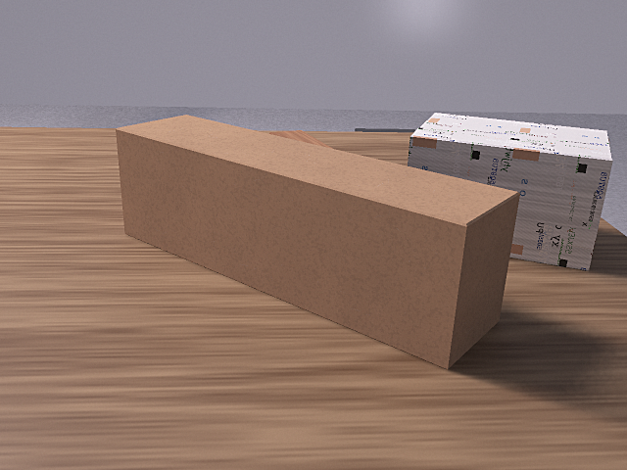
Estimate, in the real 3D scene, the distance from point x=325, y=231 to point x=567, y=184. 149 mm
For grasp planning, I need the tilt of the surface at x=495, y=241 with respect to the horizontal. 90 deg
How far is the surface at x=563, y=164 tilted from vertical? 0 deg
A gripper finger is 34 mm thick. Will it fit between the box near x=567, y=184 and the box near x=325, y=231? Yes
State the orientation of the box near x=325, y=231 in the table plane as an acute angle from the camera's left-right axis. 38 deg
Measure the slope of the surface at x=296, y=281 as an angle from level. 90 deg
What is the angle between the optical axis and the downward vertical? 67 deg
